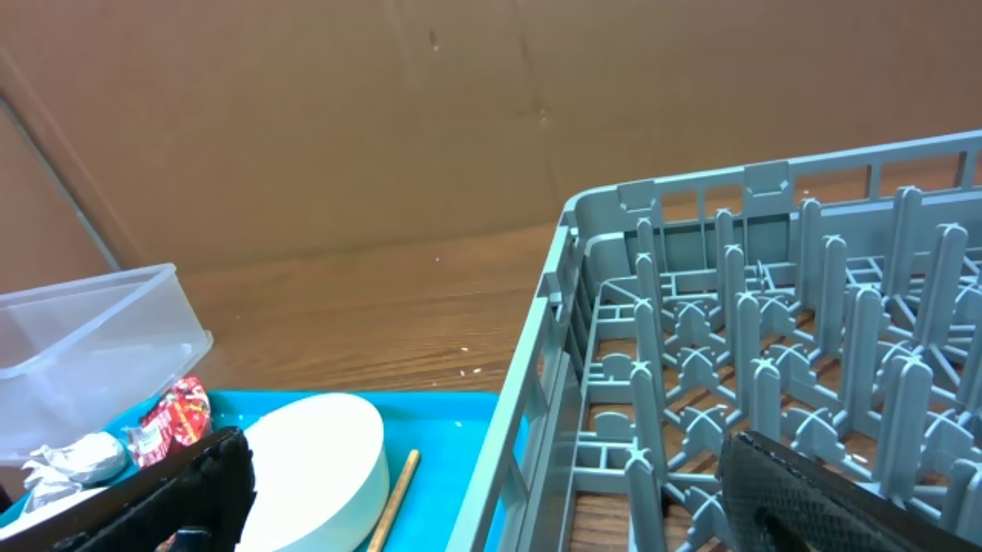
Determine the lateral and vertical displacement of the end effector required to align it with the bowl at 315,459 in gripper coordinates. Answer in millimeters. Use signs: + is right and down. (-106, 160)
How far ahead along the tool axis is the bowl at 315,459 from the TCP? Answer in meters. 0.157
